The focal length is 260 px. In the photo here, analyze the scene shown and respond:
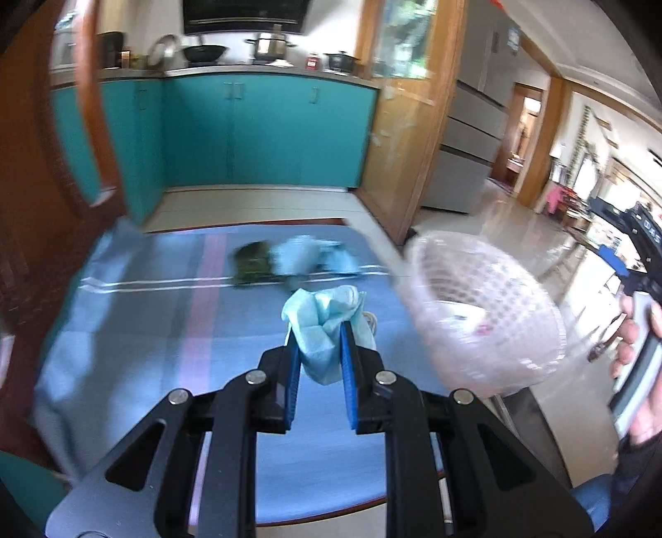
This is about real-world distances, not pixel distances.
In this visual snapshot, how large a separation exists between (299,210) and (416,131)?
76.3cm

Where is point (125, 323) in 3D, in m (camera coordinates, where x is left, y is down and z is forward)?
(0.226, 0.066, 0.226)

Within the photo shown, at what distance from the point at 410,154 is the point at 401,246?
0.479 meters

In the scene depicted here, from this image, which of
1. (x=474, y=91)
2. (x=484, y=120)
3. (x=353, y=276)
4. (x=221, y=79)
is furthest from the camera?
(x=484, y=120)

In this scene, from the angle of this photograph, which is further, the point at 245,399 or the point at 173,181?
the point at 173,181

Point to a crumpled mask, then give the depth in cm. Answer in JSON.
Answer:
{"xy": [327, 327], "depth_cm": 10.9}

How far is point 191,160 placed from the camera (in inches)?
51.04

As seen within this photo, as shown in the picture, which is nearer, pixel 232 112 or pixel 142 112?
pixel 142 112

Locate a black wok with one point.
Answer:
(206, 52)

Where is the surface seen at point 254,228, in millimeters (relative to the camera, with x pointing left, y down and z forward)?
(105, -61, 392)

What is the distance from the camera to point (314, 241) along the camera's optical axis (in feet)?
1.071

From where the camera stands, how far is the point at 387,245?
1.277 meters

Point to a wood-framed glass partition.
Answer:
(408, 104)

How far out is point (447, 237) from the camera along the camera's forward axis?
37.6 cm

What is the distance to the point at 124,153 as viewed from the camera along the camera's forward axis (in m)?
0.742

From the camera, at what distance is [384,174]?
4.443 ft

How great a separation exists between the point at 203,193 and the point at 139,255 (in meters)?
1.270

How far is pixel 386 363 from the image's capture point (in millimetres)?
238

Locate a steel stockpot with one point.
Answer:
[271,46]

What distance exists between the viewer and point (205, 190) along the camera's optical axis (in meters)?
1.440

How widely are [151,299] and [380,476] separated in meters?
0.307

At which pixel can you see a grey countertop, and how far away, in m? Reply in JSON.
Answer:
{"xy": [232, 69], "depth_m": 1.012}
